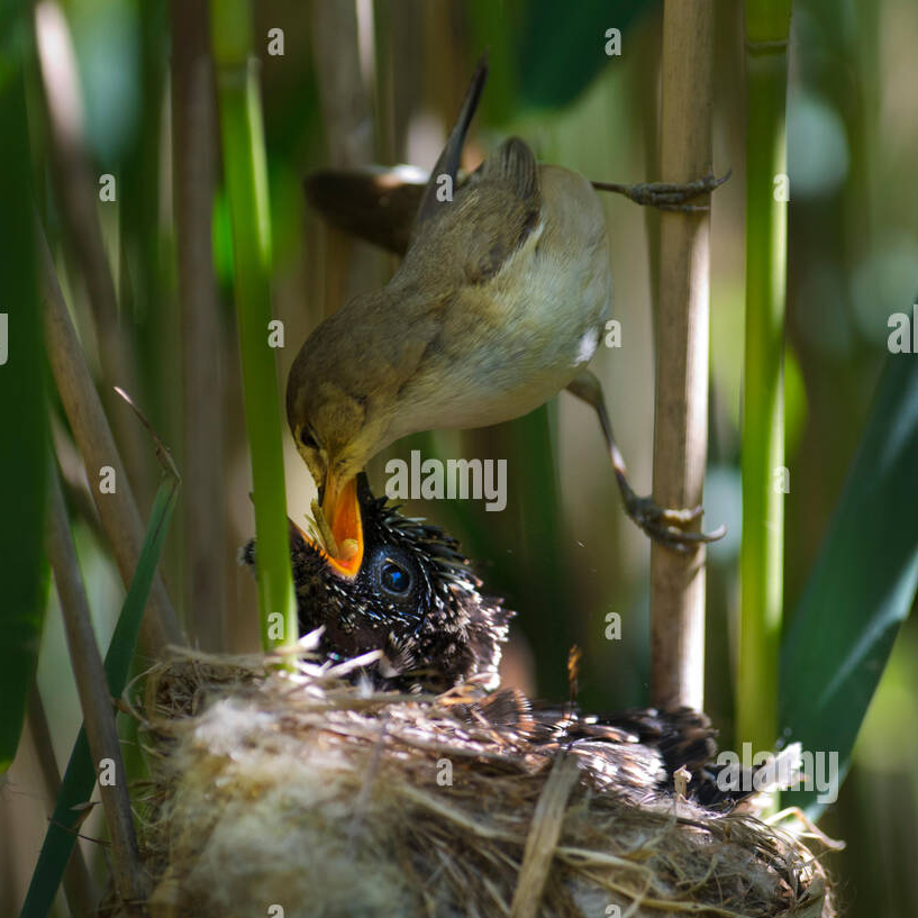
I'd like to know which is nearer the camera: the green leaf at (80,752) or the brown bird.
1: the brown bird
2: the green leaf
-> 2: the green leaf
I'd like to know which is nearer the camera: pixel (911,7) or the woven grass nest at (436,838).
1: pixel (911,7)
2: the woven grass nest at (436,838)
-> 2: the woven grass nest at (436,838)
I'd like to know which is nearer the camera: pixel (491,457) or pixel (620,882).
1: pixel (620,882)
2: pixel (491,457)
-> 1: pixel (620,882)
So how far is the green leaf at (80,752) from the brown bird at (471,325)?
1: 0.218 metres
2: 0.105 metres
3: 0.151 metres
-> 2: 0.105 metres
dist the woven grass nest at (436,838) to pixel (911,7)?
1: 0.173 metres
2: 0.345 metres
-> 1: 0.173 metres
